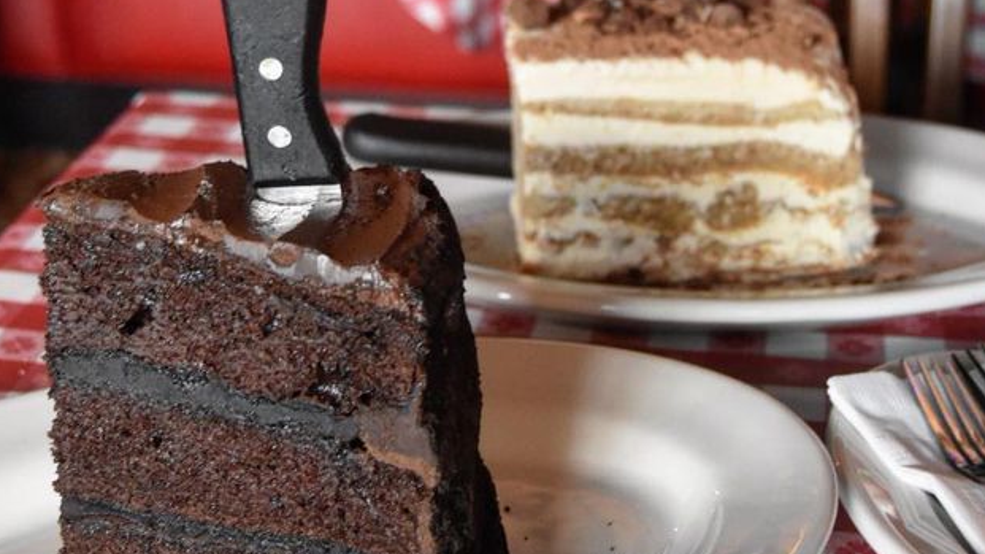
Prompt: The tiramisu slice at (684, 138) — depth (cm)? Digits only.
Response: 96.7

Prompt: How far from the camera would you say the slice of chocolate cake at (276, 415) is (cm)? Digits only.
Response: 75.1

